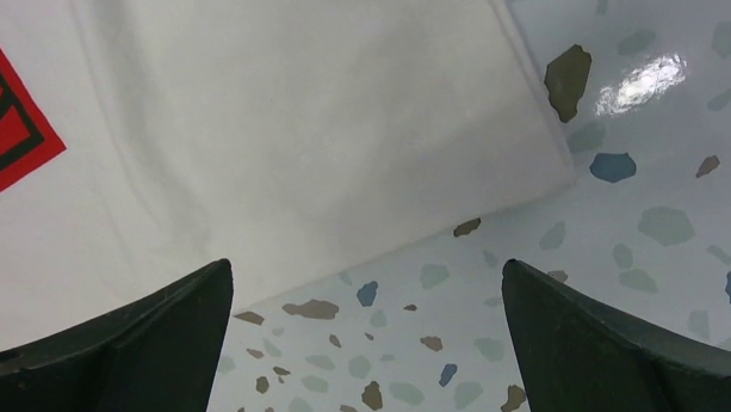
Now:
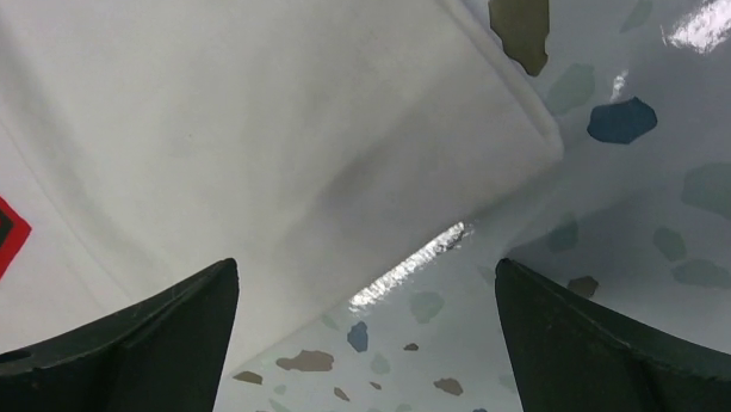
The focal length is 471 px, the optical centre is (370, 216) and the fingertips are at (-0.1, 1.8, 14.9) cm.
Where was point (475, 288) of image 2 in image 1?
[477, 267]
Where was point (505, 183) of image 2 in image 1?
[523, 193]
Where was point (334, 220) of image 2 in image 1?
[380, 197]
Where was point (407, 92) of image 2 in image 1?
[471, 112]
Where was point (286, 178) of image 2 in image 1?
[350, 157]
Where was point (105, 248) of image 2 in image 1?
[145, 181]
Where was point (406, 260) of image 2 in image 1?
[427, 238]
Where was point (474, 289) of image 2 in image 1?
[476, 268]
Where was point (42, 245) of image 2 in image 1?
[71, 165]
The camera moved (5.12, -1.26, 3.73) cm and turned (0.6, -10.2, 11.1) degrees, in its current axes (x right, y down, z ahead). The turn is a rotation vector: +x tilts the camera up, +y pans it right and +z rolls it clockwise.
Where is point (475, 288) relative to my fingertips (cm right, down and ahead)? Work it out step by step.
Match in image 1: (477, 267)
Lens distortion: small
Corrected for the turn = (477, 267) rotated by (-0.6, 10.2, -11.1) degrees = (579, 244)
Shift in x = 579 − 475 = 104 px
Pixels from centre = 579 − 370 = 209 px
Depth = (focal length × move right − pixels from centre × move ahead) ÷ shift = (471 × 5.12 − 209 × 3.73) ÷ 104 = (2411.52 − 779.57) ÷ 104 = 1631.95 ÷ 104 = 15.7 cm
Right of the camera = (x − centre x) × depth ÷ focal length = (475 − 370) × 15.7 ÷ 471 = 3.5 cm
Down from the camera = (y − centre y) × depth ÷ focal length = (288 − 216) × 15.7 ÷ 471 = 2.4 cm
Offset = (right, down, depth) − fingertips = (3.5, 2.4, 15.7) − (-0.1, 1.8, 14.9) = (3.6, 0.6, 0.8) cm
Would closing now pinch that exact spot? maybe
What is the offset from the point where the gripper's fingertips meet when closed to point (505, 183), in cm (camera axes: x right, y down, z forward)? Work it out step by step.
Match in image 1: (523, 193)
Lens distortion: small
Corrected for the turn = (523, 193) rotated by (-0.6, 10.2, -11.1) degrees = (614, 157)
Shift in x = 614 − 505 = 109 px
Pixels from centre = 614 − 370 = 244 px
Depth = (focal length × move right − pixels from centre × move ahead) ÷ shift = (471 × 5.12 − 244 × 3.73) ÷ 109 = (2411.52 − 910.12) ÷ 109 = 1501.4 ÷ 109 = 13.8 cm
Right of the camera = (x − centre x) × depth ÷ focal length = (505 − 370) × 13.8 ÷ 471 = 4.0 cm
Down from the camera = (y − centre y) × depth ÷ focal length = (183 − 216) × 13.8 ÷ 471 = -1.0 cm
Offset = (right, down, depth) − fingertips = (4.0, -1.0, 13.8) − (-0.1, 1.8, 14.9) = (4.1, -2.8, -1.1) cm
Would closing now pinch that exact spot? no
